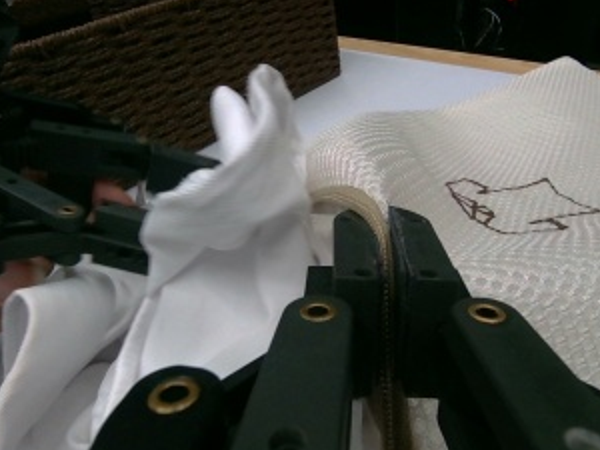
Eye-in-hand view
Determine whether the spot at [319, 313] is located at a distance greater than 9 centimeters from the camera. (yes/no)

No.

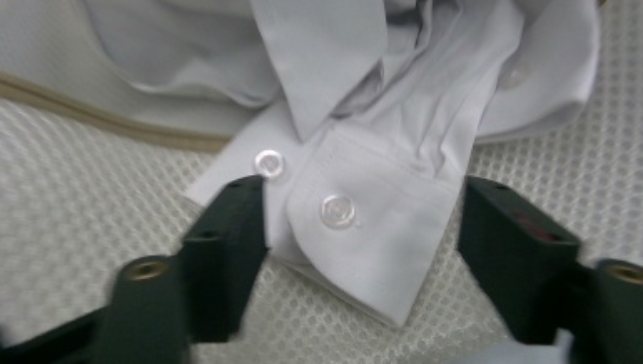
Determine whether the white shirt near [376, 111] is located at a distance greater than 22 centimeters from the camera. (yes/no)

No.

